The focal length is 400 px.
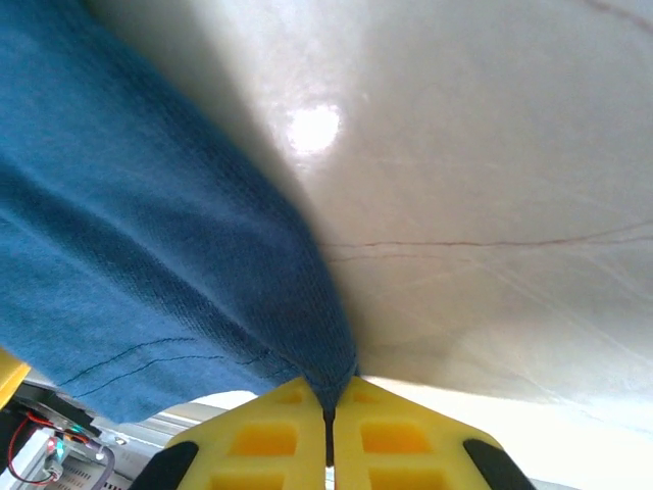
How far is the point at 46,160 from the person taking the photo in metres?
0.065

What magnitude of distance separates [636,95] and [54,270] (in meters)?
0.107

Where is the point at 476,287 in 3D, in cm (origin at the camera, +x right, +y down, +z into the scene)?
(2.4, 0.6, 6.2)

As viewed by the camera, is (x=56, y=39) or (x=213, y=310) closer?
(x=56, y=39)

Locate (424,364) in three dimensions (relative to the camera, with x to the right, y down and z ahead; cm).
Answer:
(2.2, 2.5, 8.4)

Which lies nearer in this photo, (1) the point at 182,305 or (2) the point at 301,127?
(2) the point at 301,127

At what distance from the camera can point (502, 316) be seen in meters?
0.065

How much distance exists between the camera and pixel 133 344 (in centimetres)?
10.9

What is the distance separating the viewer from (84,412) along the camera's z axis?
0.329m

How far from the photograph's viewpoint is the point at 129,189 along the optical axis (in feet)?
0.210

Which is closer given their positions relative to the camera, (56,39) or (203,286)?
(56,39)

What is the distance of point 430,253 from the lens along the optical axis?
2.37 inches

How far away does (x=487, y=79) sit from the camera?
1.56 inches

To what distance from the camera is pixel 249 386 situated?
0.346 ft

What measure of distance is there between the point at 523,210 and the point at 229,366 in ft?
0.256

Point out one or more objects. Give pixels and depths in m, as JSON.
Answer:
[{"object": "t-shirt", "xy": [153, 235], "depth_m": 0.069}]

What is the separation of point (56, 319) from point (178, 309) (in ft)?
0.156
